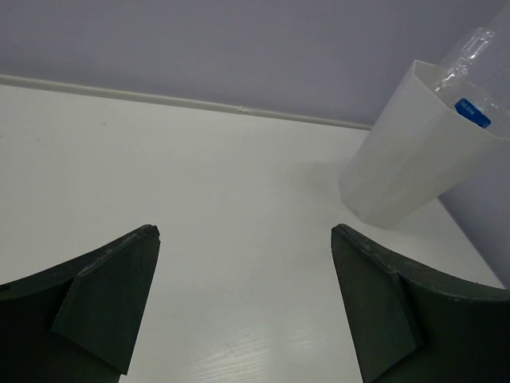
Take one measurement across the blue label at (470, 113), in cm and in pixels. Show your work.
Physical size ≈ 6.1 cm
Edges: (458, 102), (486, 126)
Apparent size = √((486 − 458)² + (126 − 102)²) = 37 px
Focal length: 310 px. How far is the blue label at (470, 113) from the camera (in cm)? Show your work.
Distance from the camera = focal length × physical size / apparent size = 310 × 6.1 / 37 = 51.1 cm
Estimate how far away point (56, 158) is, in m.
0.486
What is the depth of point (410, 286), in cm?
7.6
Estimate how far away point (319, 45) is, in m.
0.712
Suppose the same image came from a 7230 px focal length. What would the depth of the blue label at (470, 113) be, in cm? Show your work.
Distance from the camera = focal length × physical size / apparent size = 7230 × 6.1 / 37 = 1192.0 cm
